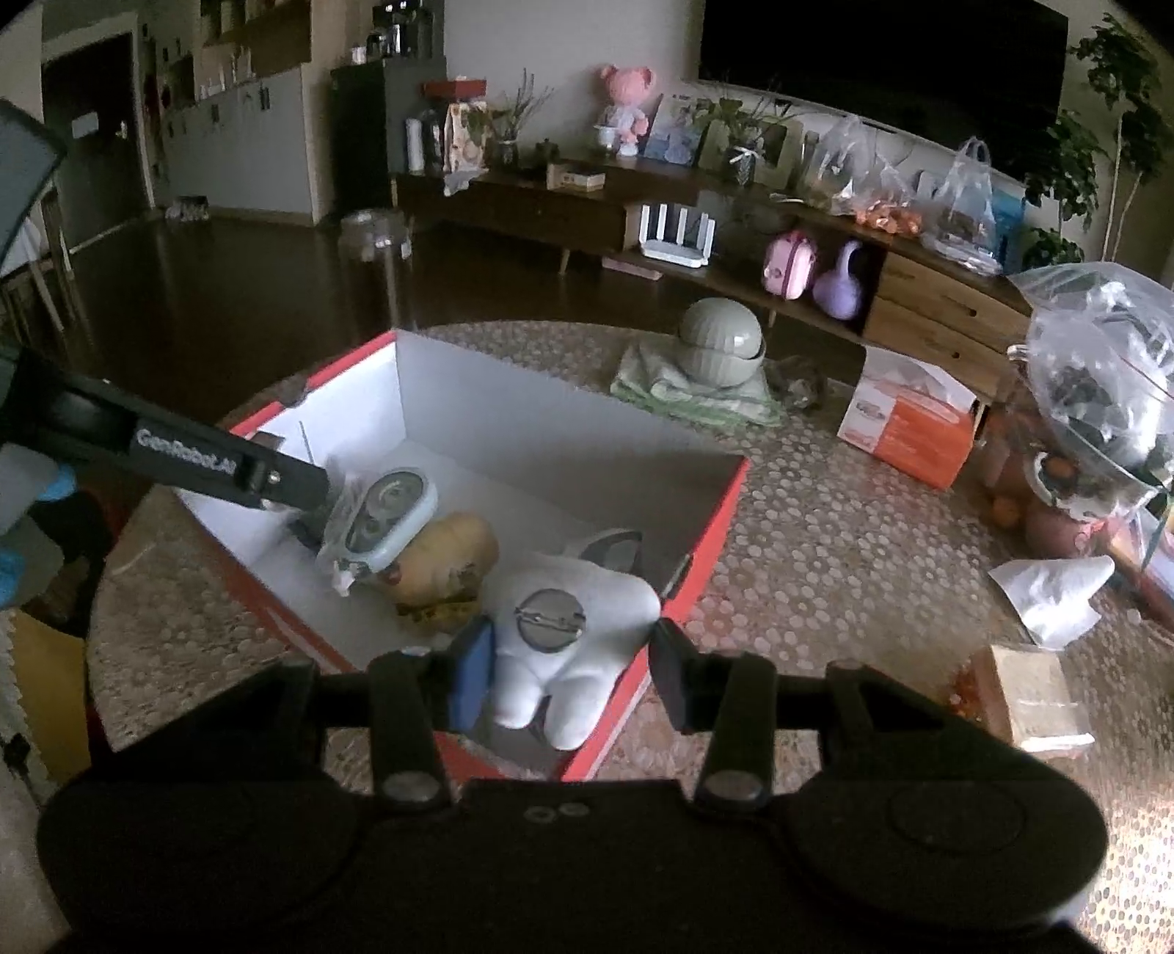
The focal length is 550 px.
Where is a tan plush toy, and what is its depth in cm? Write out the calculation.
Pixel: (450, 555)
Edge pixels: (434, 520), (449, 600)
Apparent size = √((449 - 434)² + (600 - 520)²) = 81 px
Physical size ≈ 4.9 cm
Distance from the camera = focal length × physical size / apparent size = 550 × 4.9 / 81 = 33.3 cm
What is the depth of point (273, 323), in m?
1.733
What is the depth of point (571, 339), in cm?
60.0
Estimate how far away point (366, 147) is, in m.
2.001
